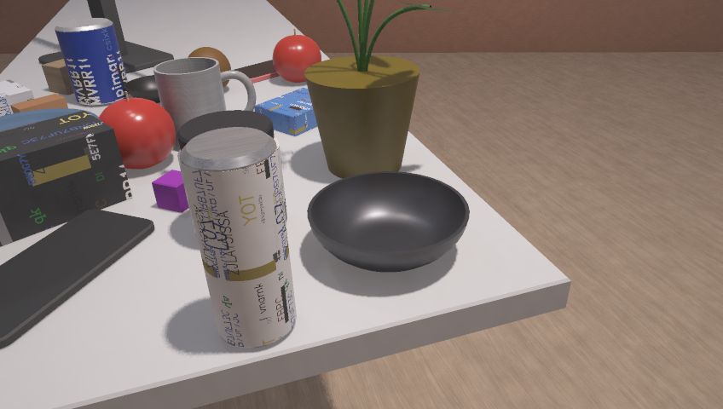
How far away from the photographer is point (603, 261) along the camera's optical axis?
5.157 feet

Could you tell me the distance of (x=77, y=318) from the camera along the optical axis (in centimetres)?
37.1

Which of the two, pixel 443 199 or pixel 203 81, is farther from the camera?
pixel 203 81

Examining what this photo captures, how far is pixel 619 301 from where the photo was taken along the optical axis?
1.42m

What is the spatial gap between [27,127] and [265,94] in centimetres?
35.3

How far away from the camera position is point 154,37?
1139 millimetres

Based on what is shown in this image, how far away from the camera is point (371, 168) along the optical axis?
52.7 cm

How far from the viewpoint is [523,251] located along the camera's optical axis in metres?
0.42

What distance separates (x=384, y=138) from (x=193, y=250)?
0.20 m

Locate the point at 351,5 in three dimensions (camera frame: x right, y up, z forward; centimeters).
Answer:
(-6.7, 135.2, 359.8)

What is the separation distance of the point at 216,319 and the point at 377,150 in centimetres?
24.3

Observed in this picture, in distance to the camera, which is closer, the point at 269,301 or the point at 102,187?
the point at 269,301

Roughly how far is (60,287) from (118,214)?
0.340ft

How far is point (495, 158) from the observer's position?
219.6 centimetres

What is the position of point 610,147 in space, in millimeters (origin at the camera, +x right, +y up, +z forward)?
(1063, 242, 2258)

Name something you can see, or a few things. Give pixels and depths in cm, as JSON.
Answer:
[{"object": "block", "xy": [41, 103], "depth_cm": 72.6}, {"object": "can", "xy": [241, 233], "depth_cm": 29.3}]

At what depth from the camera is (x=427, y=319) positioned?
365mm

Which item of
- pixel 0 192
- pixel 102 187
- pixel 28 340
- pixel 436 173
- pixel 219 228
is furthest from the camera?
pixel 436 173
